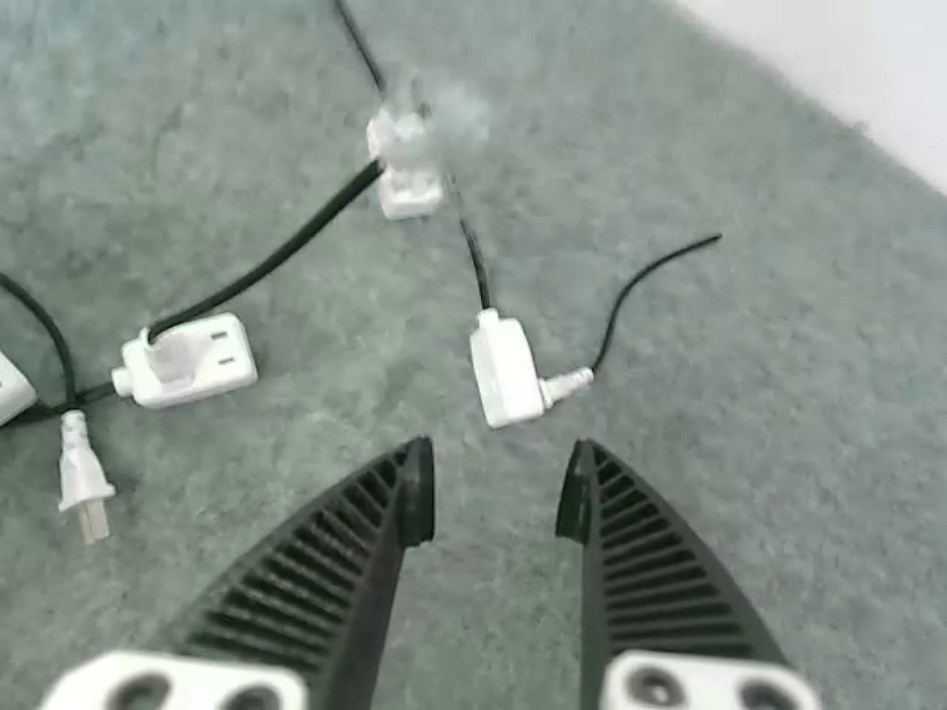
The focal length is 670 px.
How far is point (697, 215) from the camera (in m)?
0.415
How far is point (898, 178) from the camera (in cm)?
47.8
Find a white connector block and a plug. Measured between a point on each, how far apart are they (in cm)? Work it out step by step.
White connector block: at (199, 361), depth ≈ 28.6 cm
Plug: at (83, 481), depth ≈ 26.6 cm
Offset across the image ≈ 6.0 cm
Depth offset = 28.6 − 26.6 = 2.0 cm
Distance = √(offset across the image² + depth offset²) = √(6.0² + 2.0²) = 6.3 cm
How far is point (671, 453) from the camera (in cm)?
36.8
